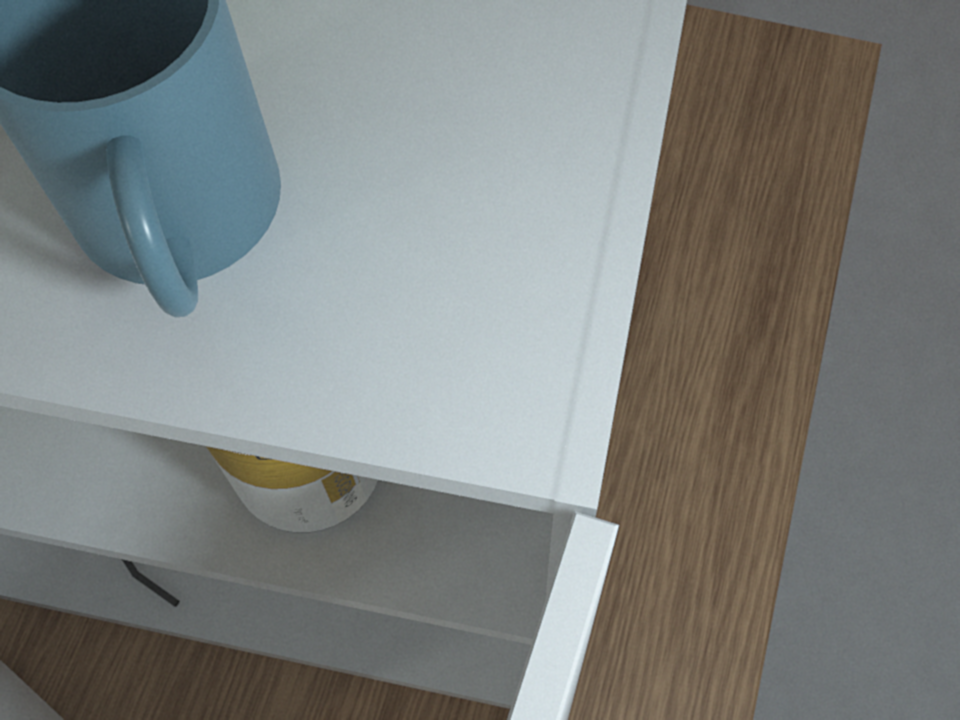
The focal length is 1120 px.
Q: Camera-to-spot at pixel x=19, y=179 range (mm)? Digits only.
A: 402
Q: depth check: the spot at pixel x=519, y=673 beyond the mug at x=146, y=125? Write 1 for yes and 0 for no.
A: 1
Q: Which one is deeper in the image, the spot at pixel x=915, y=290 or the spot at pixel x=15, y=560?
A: spot at pixel x=915, y=290
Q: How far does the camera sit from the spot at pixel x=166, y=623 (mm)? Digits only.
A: 721
